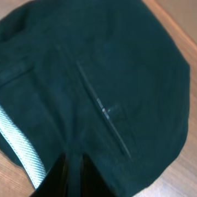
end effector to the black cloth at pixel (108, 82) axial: 8 inches
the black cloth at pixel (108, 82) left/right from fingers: right 2 inches
